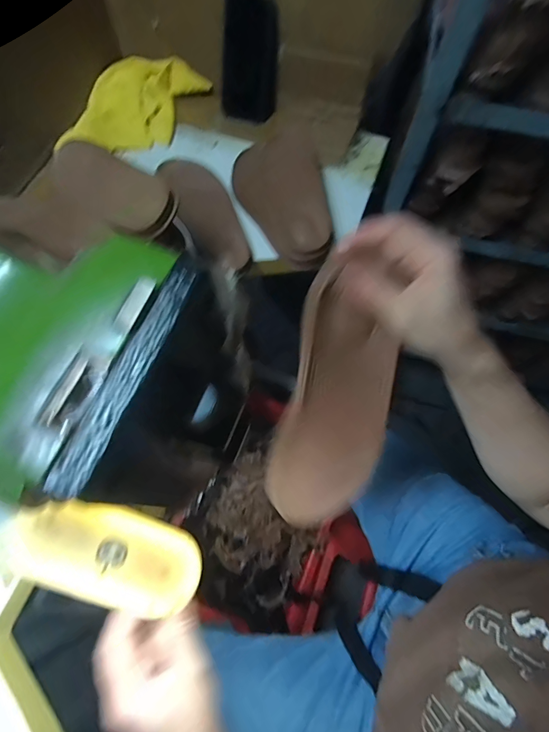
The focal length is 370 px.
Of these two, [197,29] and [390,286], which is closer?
[390,286]

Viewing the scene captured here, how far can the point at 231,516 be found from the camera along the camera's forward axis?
888mm

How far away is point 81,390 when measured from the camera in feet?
0.302

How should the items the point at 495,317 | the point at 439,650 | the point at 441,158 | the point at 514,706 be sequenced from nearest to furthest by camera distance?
the point at 514,706, the point at 439,650, the point at 441,158, the point at 495,317

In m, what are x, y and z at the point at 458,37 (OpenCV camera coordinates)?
(0.224, -0.400, 0.448)

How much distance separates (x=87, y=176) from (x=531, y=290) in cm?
83.9

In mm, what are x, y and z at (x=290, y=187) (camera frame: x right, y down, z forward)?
(23, -262, 534)

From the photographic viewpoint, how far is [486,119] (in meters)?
0.508

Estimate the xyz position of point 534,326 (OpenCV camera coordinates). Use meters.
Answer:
(0.643, -0.097, 0.925)

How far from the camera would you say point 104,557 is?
0.476 ft

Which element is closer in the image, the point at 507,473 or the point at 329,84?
the point at 507,473

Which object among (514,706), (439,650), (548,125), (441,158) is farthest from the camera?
(441,158)

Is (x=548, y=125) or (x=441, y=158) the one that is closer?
(x=548, y=125)

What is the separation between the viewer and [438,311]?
263 millimetres

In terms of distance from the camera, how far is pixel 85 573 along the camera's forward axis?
0.454 feet

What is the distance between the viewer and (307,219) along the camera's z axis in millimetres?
512

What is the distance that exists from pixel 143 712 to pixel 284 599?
766mm

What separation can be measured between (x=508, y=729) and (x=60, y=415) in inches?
11.79

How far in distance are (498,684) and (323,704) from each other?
11.74 inches

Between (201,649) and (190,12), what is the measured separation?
2.847ft

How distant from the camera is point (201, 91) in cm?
68.5

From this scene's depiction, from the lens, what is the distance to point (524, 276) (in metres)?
0.737

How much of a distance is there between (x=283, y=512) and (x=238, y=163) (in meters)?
0.545
